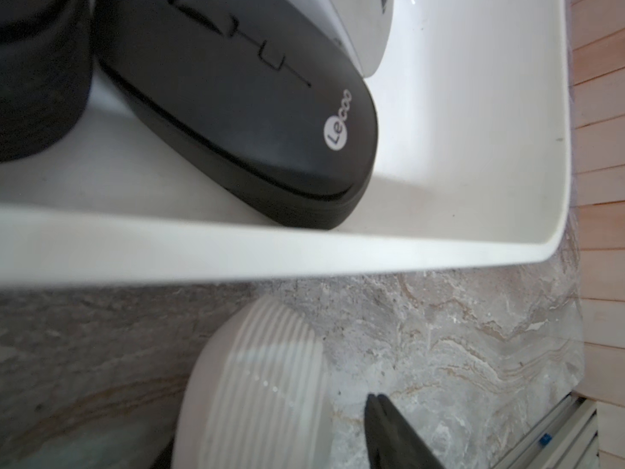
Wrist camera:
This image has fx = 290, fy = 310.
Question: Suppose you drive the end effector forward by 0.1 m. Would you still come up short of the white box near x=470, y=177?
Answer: No

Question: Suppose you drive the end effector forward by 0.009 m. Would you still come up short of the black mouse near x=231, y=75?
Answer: Yes

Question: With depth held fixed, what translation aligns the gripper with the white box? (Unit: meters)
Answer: 0.087 to the right and 0.051 up

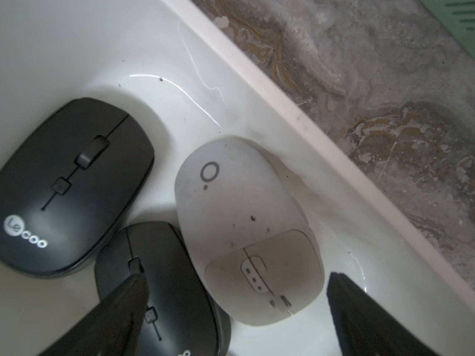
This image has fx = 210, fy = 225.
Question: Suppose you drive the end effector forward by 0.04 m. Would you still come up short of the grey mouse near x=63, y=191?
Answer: No

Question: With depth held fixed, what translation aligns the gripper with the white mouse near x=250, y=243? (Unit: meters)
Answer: 0.004 to the right and 0.013 up

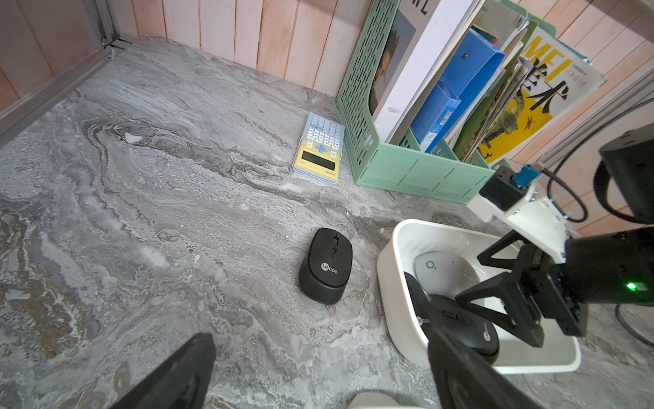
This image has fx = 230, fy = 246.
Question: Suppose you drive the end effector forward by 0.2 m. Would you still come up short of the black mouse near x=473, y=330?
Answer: No

